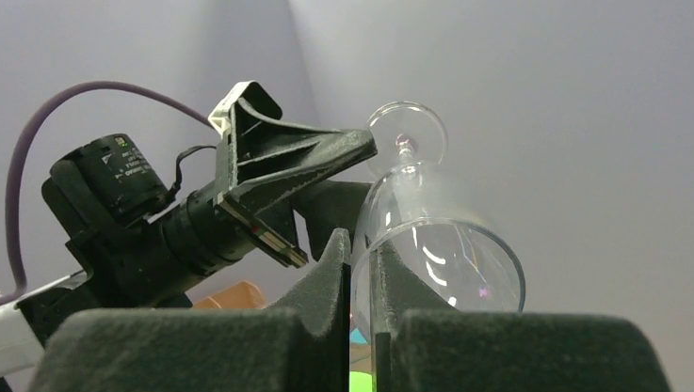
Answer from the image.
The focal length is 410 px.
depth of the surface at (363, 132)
Around 0.22 m.
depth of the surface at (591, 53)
Around 0.55 m.
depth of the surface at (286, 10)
Around 1.01 m.
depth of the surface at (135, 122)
Around 0.81 m.
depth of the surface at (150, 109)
Around 0.83 m.
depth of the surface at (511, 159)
Around 0.70 m.
